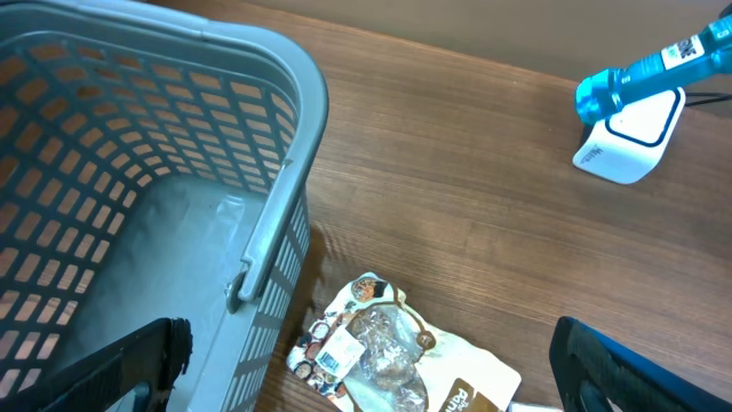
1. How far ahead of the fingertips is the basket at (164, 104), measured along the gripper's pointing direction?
11.3 inches or so.
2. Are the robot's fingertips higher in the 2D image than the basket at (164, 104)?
No.
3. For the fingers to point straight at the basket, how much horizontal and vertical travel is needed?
Roughly 7.6 inches left and 0.2 inches up.
